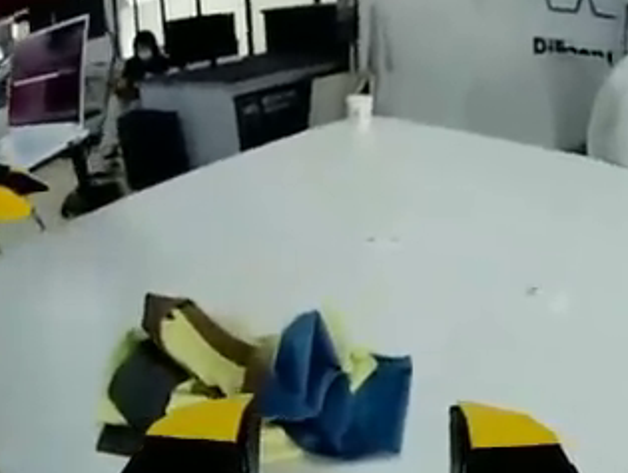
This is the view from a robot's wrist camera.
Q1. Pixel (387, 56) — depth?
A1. 2757 mm.

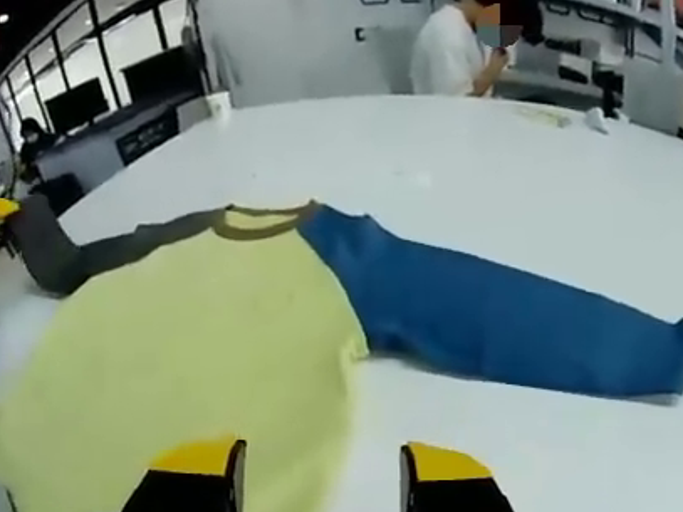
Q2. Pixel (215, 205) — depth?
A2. 487 mm.

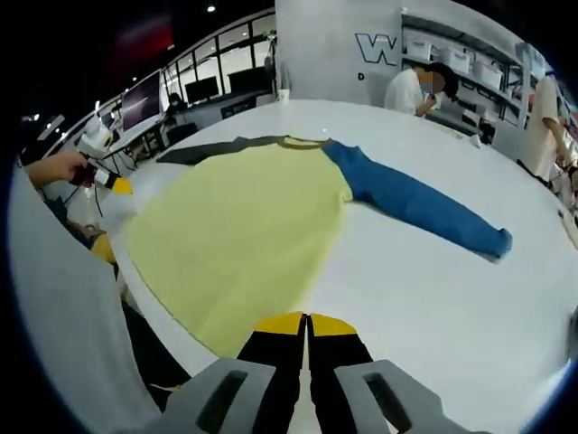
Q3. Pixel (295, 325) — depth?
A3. 90 mm.

